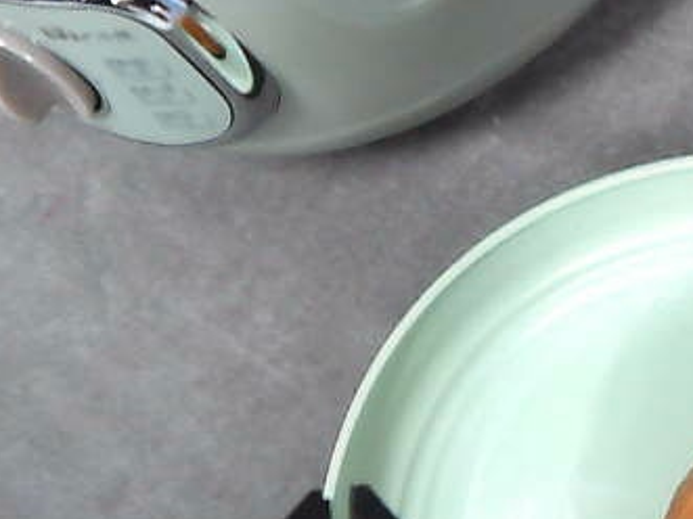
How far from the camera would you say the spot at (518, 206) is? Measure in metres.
Depth: 0.282 metres.

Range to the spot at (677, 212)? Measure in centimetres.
24.6 centimetres or so.

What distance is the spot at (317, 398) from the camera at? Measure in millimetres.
About 287 millimetres.

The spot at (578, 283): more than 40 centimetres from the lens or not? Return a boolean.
false

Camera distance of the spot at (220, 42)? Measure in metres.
0.227 metres or so.

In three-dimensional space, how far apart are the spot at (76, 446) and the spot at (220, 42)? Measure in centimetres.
Best guess: 15.7 centimetres.

